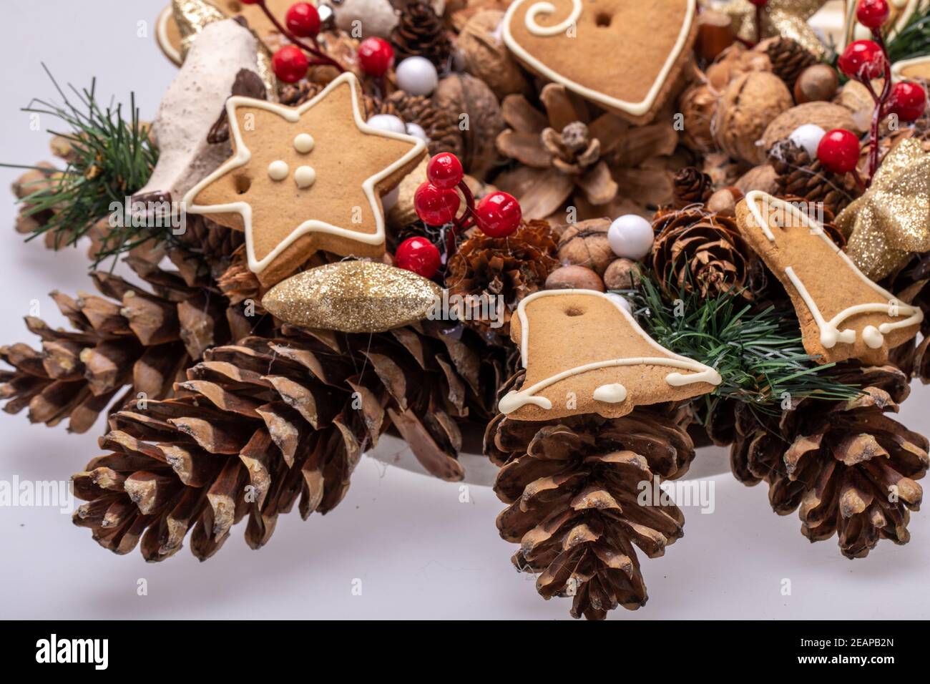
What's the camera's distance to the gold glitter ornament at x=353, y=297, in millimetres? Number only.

603

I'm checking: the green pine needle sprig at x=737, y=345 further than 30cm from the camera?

yes

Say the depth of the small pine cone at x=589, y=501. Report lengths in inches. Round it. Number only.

22

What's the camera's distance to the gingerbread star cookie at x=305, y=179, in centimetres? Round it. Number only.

64

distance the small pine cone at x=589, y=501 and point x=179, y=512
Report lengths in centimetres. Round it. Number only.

14

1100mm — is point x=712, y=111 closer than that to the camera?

yes

